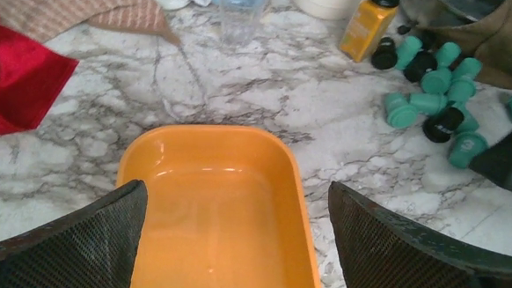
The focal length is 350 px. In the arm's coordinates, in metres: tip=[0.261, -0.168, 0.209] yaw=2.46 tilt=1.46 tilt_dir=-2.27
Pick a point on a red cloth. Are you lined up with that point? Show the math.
Red cloth: pixel (12, 78)
Where the gripper would land, going straight down: (201, 284)
Gap right in the picture ~ -0.238 m
Gap up in the picture ~ 0.224 m
Picture right, in the arm's axes = (cos(yaw), sin(yaw)) = (cos(2.46), sin(2.46)) = (-0.777, 0.630)
Picture up, in the arm's axes = (-sin(yaw), cos(yaw)) = (-0.630, -0.777)
Move = gap right * picture right + gap up * picture up = -0.238 * (-0.777, 0.630) + 0.224 * (-0.630, -0.777) = (0.044, -0.324) m
Goal = tip + move = (0.261, -0.168) + (0.044, -0.324) = (0.305, -0.492) m
Length of the move = sqrt(0.044**2 + (-0.324)**2) = 0.327 m
Lined up (within 0.02 m)? 0.327 >= 0.02, so no
